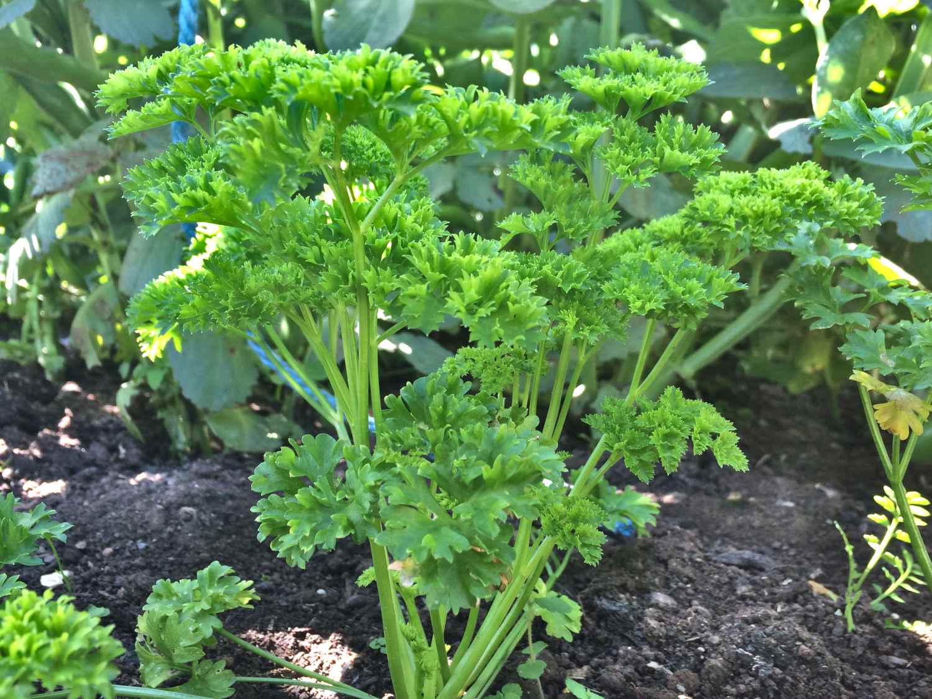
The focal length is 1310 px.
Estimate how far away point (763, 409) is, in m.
0.78
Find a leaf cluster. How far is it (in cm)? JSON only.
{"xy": [415, 489], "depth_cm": 39.0}
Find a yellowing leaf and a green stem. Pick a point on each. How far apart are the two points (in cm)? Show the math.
Yellowing leaf: at (896, 406), depth ≈ 48.4 cm
Green stem: at (281, 660), depth ≈ 44.6 cm
Offset across the image ≈ 23.8 cm
Depth offset = 48.4 − 44.6 = 3.8 cm
Distance = √(offset across the image² + depth offset²) = √(23.8² + 3.8²) = 24.1 cm
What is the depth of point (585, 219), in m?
0.45
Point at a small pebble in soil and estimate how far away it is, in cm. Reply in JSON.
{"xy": [745, 560], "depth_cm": 59.3}
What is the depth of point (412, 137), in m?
0.38
